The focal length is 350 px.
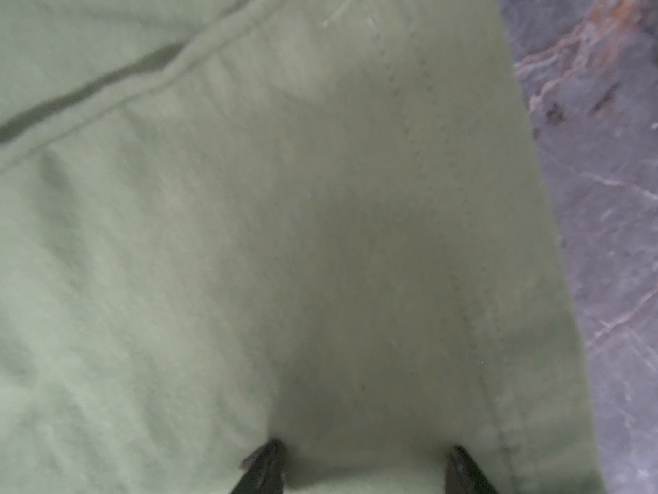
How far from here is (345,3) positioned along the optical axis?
3.00 inches

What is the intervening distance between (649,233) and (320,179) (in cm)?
7.9

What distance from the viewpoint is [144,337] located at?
8.9 centimetres

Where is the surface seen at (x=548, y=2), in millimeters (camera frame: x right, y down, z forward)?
(48, -49, 73)

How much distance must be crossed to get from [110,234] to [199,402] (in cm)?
4.4

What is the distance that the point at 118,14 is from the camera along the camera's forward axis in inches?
3.11

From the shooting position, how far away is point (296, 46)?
3.06 inches

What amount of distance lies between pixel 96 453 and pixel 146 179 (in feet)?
0.218

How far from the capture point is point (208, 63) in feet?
0.259

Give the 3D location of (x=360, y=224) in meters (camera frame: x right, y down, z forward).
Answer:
(0.008, -0.005, 0.084)

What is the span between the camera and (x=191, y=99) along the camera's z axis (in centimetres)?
8.0

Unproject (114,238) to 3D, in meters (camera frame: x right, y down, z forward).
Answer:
(-0.048, -0.002, 0.085)

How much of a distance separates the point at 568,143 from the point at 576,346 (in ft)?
0.156

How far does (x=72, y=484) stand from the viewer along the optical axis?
0.094 meters

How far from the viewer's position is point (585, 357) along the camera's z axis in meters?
0.082

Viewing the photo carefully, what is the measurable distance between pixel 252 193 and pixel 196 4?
3.7 cm

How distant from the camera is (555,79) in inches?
2.95
